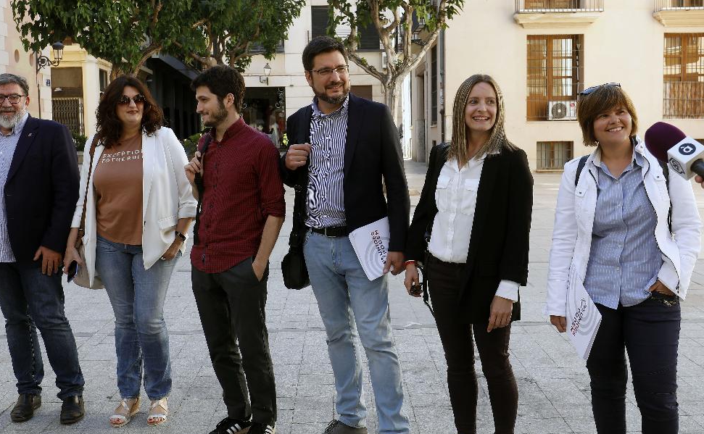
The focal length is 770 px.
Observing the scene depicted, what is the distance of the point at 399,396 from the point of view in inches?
143

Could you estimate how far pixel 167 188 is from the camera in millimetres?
3998

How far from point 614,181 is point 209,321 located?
79.7 inches

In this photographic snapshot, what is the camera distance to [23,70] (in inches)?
1088

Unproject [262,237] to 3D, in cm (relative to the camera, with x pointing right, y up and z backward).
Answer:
(-43, -10, -367)

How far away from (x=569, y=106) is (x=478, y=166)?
841 inches

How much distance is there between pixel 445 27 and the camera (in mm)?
16206

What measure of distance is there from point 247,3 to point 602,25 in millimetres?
10962

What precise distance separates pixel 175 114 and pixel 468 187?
54.0 metres

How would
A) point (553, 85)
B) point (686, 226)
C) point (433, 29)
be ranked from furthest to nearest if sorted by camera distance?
point (553, 85), point (433, 29), point (686, 226)

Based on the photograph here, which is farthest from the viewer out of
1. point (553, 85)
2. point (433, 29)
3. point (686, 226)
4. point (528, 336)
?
point (553, 85)

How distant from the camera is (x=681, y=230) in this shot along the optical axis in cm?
298

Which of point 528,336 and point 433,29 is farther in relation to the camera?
point 433,29

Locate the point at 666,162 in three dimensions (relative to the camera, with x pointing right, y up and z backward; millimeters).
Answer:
(1174, 204, -2893)

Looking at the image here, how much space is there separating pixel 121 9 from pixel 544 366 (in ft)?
47.1

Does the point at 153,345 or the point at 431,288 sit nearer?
the point at 431,288

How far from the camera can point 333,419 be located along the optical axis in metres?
4.16

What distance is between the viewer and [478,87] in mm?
3310

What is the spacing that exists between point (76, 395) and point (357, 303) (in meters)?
1.73

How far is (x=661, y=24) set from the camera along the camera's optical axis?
76.4 ft

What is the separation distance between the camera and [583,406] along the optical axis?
4.30m

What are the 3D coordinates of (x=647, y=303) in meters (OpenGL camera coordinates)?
(1.13, -0.33, -2.97)

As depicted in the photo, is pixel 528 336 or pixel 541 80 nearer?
pixel 528 336
